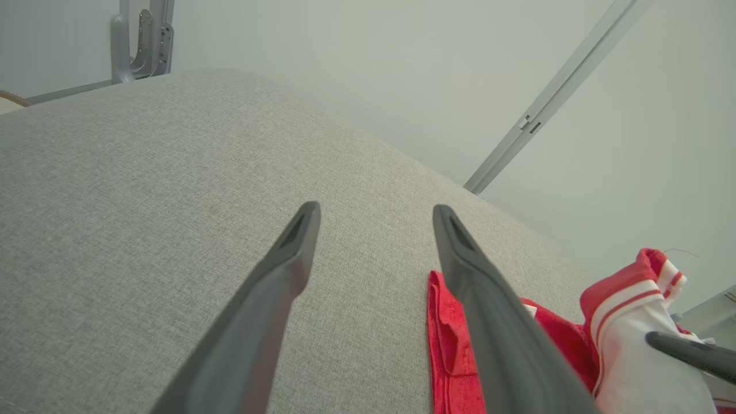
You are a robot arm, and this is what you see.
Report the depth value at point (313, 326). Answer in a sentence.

I'd estimate 19.6 cm.

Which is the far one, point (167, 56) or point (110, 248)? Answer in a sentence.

Point (167, 56) sits farther back.

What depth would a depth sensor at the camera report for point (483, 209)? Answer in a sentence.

The depth is 46.2 cm.

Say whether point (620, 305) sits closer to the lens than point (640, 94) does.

yes

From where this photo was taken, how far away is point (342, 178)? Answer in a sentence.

I'd estimate 32.9 cm.

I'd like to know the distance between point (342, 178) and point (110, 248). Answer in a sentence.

I'd say 21.3 cm.

